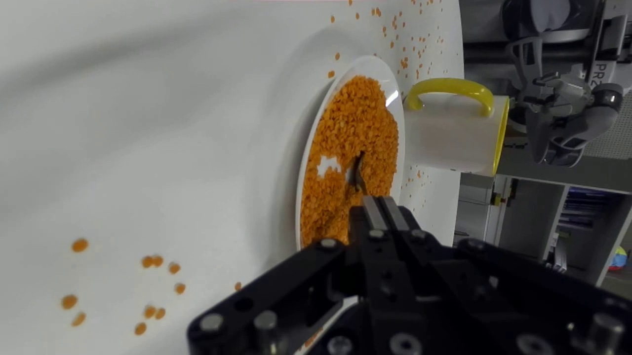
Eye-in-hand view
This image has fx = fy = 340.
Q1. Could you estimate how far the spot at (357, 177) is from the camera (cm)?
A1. about 25.2 cm

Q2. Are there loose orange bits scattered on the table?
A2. Yes, there are several.

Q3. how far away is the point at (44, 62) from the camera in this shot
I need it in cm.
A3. about 9.2 cm

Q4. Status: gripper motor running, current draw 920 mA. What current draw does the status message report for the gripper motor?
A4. The gripper motor is drawing 920 mA.

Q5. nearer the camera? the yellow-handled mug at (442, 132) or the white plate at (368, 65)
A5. the white plate

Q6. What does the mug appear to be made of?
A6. It looks like it is made of glazed ceramic.

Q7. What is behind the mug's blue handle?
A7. The mug's handle is yellow, not blue.

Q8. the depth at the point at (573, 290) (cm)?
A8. about 9.7 cm

